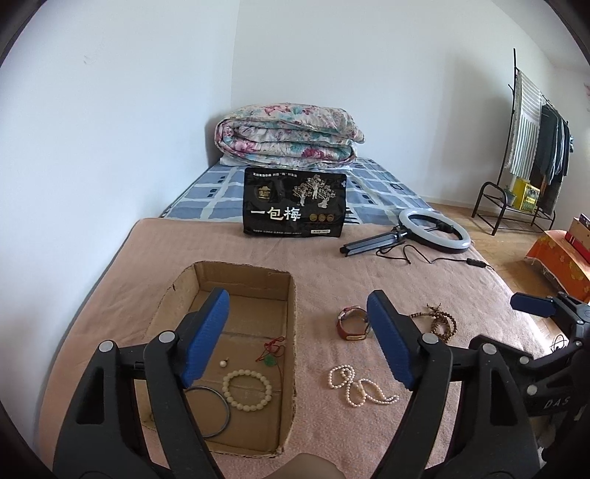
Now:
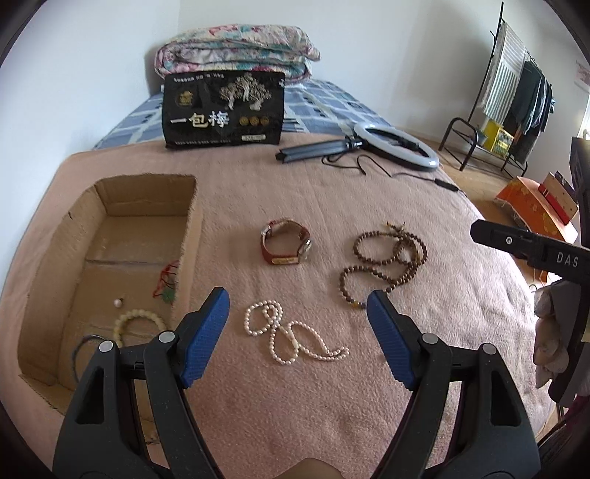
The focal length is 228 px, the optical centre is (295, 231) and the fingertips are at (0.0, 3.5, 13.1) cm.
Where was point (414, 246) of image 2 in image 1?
[447, 322]
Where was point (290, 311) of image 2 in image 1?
[359, 372]
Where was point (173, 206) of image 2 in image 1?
[265, 292]
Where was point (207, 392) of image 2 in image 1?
[299, 427]
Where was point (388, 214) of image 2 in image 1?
[428, 298]
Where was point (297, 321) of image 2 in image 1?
[364, 379]
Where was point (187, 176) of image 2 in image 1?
[283, 272]
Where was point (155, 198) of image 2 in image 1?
[251, 284]
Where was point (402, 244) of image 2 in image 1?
[438, 321]
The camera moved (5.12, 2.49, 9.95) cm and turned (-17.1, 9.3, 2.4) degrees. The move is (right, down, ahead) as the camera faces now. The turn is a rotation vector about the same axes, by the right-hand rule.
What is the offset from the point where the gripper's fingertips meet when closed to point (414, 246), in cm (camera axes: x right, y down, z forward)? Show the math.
Same point in image 1: (447, 322)
Lens distortion: too large to triangulate
Depth by eye ~ 28.3 cm
Right of the camera ~ 16.4 cm
Down from the camera ~ 2.0 cm
From the fingertips = (right, down, depth) - fingertips = (16.4, 2.0, 28.3) - (0.0, 3.5, 13.1) = (16.4, -1.5, 15.2) cm
Is that point where the fingertips would close? no
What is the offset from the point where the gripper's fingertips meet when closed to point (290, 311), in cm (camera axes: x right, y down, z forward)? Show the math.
Same point in image 1: (359, 372)
Lens distortion: too large to triangulate
Depth by eye ~ 21.0 cm
Right of the camera ~ -0.6 cm
Down from the camera ~ 7.7 cm
From the fingertips = (right, down, depth) - fingertips = (-0.6, 7.7, 21.0) - (0.0, 3.5, 13.1) = (-0.6, 4.2, 7.9) cm
Is that point where the fingertips would close? no
